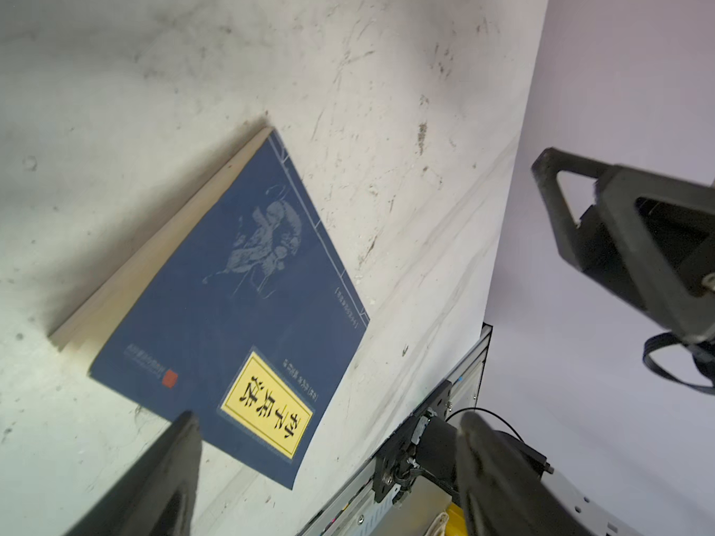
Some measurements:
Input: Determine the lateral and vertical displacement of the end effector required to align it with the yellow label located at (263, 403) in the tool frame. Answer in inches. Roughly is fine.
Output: Move the gripper 2in to the left and 4in down.
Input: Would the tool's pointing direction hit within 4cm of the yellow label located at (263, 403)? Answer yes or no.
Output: No.
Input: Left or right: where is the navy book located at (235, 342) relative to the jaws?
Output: Going by the photo, left.
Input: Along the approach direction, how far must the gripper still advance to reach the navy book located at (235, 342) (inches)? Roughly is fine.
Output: 3in.
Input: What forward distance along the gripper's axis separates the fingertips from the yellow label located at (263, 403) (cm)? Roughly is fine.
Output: About 8cm, forward only.
